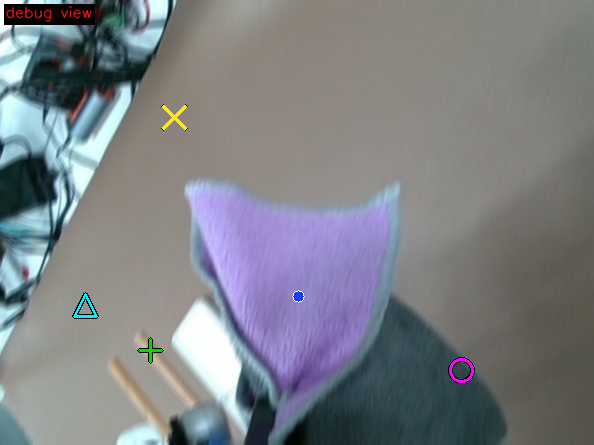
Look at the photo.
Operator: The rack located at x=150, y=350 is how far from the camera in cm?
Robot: approximately 58.6 centimetres
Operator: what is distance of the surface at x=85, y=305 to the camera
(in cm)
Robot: approximately 79.3 centimetres
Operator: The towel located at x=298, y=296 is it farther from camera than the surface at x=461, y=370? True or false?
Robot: false
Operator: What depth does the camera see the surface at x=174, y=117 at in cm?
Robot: approximately 60.1 centimetres
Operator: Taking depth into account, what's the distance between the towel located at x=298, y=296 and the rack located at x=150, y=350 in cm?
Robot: approximately 49.2 centimetres
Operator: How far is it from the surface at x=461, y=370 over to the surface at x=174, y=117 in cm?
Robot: approximately 50.2 centimetres
